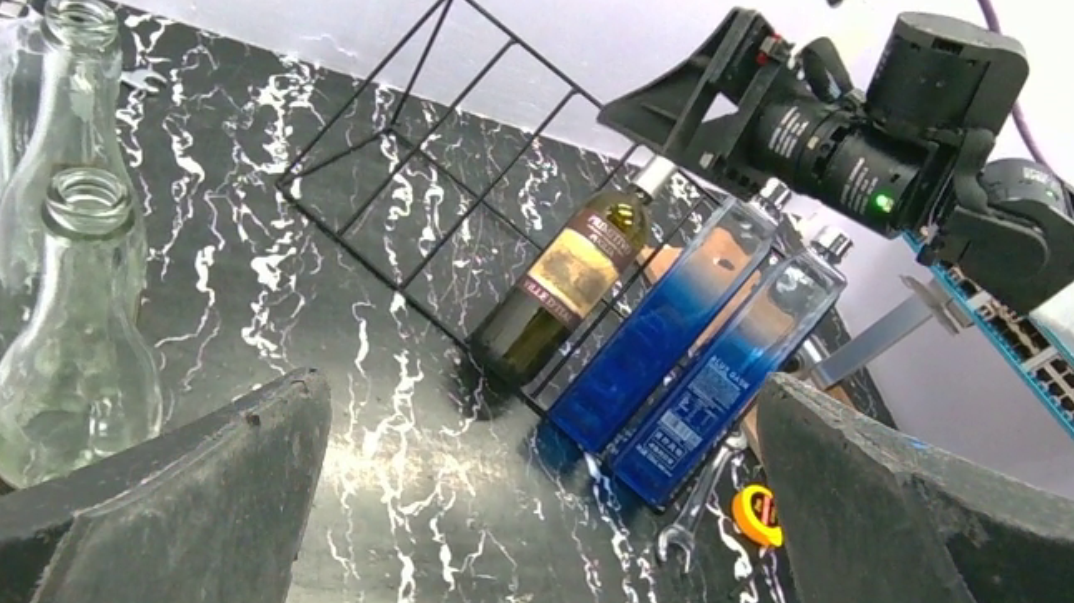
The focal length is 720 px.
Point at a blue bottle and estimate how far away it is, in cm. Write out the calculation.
Pixel: (768, 326)
Edges: (632, 488), (823, 260)
Apparent span = sqrt((823 - 632)^2 + (488 - 260)^2) = 297 px
Actual span: about 27.4 cm
Distance from the camera = focal length * actual span / apparent span = 720 * 27.4 / 297 = 66.4 cm
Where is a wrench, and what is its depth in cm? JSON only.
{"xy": [680, 532], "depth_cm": 69.6}
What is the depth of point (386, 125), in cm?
87.8
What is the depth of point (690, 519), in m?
0.715
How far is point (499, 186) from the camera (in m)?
0.908
